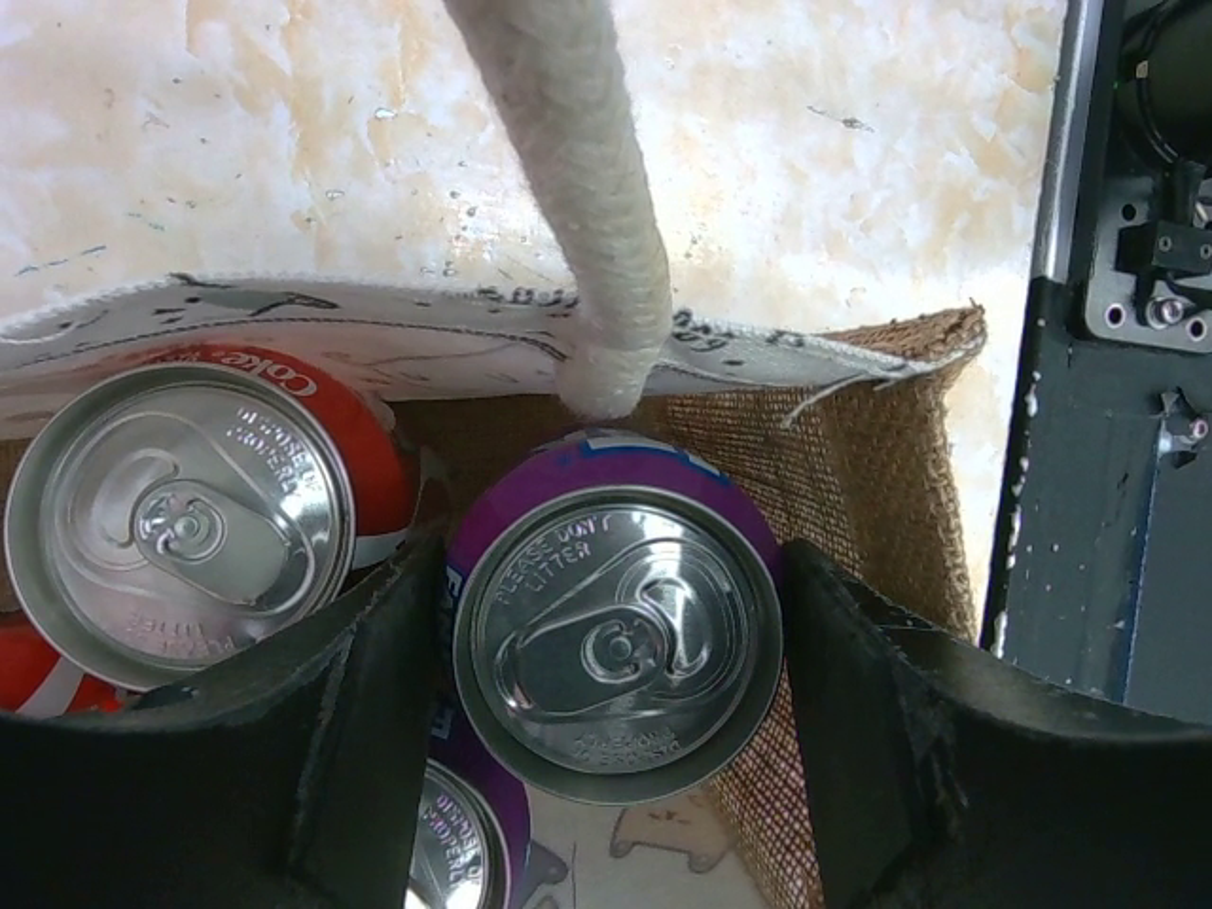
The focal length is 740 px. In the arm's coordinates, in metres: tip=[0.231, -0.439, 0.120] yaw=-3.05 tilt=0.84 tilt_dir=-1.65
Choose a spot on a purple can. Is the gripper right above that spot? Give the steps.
Purple can: at (616, 629)
Where the gripper would land: (620, 550)
Error right in the image: about -0.006 m
Error up in the image: about -0.007 m
Image right, in the arm's axes = (cos(yaw), sin(yaw)) = (cos(-3.05), sin(-3.05)) = (-0.996, -0.091)
Image up, in the arm's axes = (-sin(yaw), cos(yaw)) = (0.091, -0.996)
Move = error right * image right + error up * image up = -0.006 * (-0.996, -0.091) + (-0.007) * (0.091, -0.996) = (0.005, 0.008) m
Target = tip + move = (0.231, -0.439) + (0.005, 0.008) = (0.236, -0.431) m
Distance to move = sqrt(0.005^2 + 0.008^2) = 0.009 m
Lined up (within 0.02 m)? 0.009 < 0.02, so yes
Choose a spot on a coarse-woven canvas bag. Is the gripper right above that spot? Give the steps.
Coarse-woven canvas bag: at (478, 307)
Where the gripper would land: (620, 550)
Error right in the image: about -0.026 m
Error up in the image: about 0.042 m
Image right, in the arm's axes = (cos(yaw), sin(yaw)) = (cos(-3.05), sin(-3.05)) = (-0.996, -0.091)
Image up, in the arm's axes = (-sin(yaw), cos(yaw)) = (0.091, -0.996)
Move = error right * image right + error up * image up = -0.026 * (-0.996, -0.091) + 0.042 * (0.091, -0.996) = (0.030, -0.039) m
Target = tip + move = (0.231, -0.439) + (0.030, -0.039) = (0.261, -0.478) m
Distance to move = sqrt(0.030^2 + (-0.039)^2) = 0.049 m
Lined up (within 0.02 m)? 0.049 >= 0.02, so no
